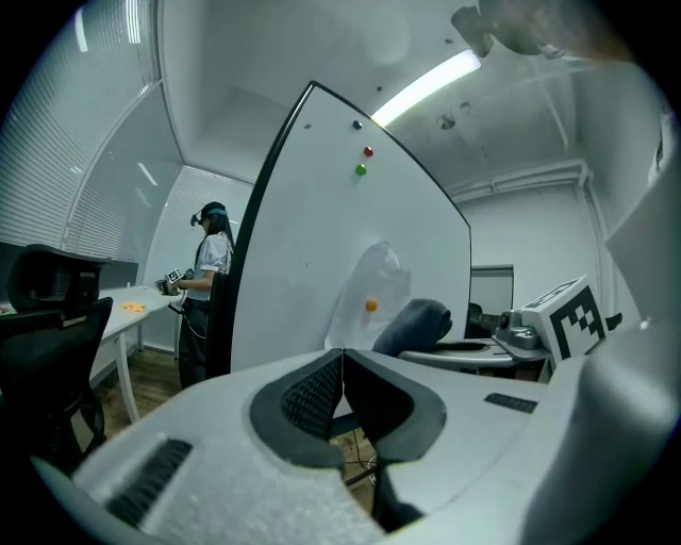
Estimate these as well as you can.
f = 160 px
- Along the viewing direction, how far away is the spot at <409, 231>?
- about 47.1 cm
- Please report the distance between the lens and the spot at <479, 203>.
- about 184.5 cm
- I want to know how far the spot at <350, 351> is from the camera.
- about 9.9 cm
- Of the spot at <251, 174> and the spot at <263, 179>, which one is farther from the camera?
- the spot at <251, 174>
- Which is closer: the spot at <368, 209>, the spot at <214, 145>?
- the spot at <368, 209>
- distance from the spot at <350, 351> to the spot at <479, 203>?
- about 292.6 cm
